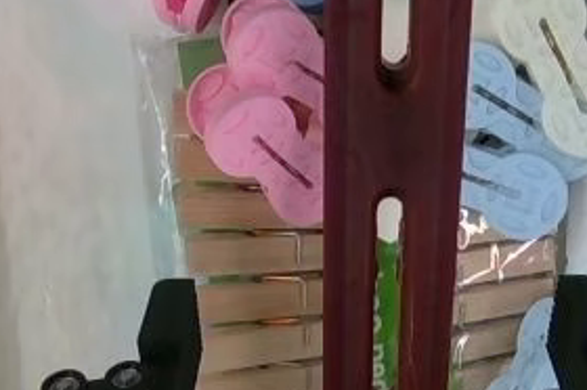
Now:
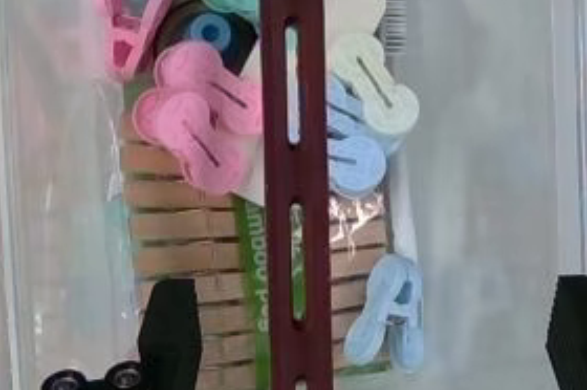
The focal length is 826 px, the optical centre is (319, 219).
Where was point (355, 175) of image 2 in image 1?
[517, 215]
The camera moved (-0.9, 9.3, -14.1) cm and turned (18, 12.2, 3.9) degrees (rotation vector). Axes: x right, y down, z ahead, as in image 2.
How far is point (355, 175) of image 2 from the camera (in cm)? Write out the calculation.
Match in image 1: (517, 215)
Lens distortion: small
Corrected for the turn = (517, 215) rotated by (-18, -12.2, -3.9) degrees = (349, 472)
Parallax in y = 472 - 175 = 297 px
Pixels from centre = 472 - 219 = 253 px
Depth = (focal length · move down - pixels from centre · move ahead) / parallax = (826 · 9.3 - 253 · (-14.1)) / 297 = (7681.8 - (-3567.3)) / 297 = 11249.1 / 297 = 37.9 cm
